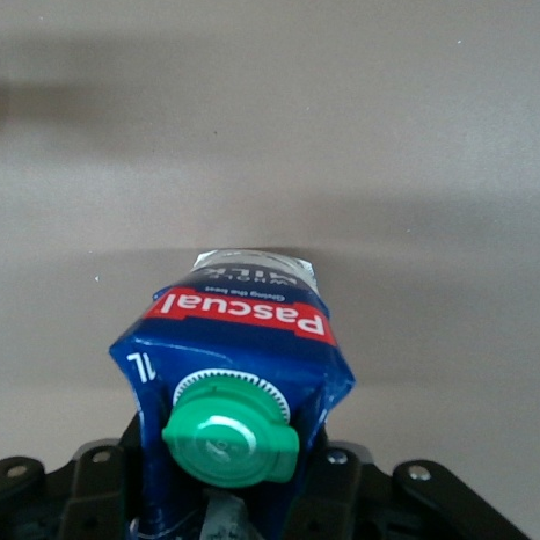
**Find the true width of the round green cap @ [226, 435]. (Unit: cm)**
Around 3.4 cm

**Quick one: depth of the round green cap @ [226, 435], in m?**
Around 0.111 m

